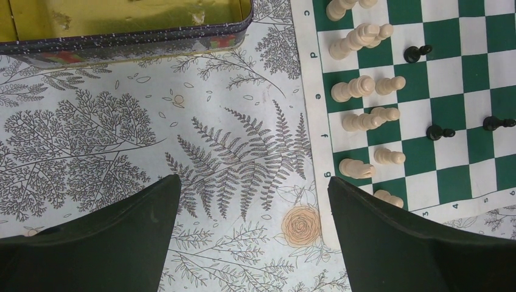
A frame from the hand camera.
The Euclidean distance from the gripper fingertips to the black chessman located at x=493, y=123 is twenty-seven centimetres.
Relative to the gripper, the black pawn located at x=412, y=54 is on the right.
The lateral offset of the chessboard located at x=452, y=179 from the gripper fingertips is twenty centimetres right.
